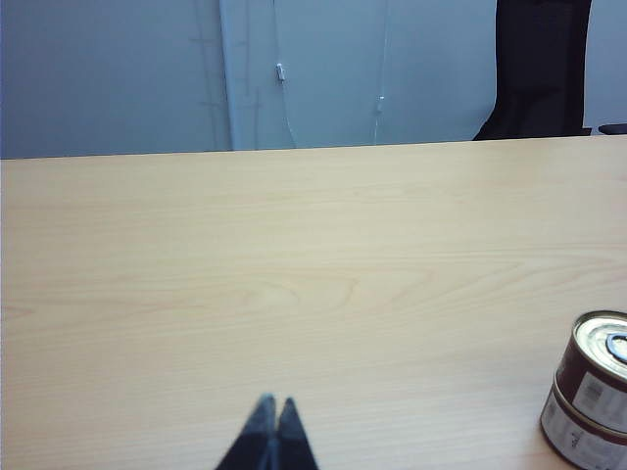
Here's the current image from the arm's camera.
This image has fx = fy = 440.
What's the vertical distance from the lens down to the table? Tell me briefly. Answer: The camera is at 23.6 cm.
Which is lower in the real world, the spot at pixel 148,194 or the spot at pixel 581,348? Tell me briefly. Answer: The spot at pixel 148,194 is lower.
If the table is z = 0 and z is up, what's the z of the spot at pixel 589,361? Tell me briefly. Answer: It's 6.8 cm up.
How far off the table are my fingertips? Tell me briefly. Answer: I'd estimate 15.6 cm.
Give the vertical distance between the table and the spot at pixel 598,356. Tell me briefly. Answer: Its height is 7.0 cm.
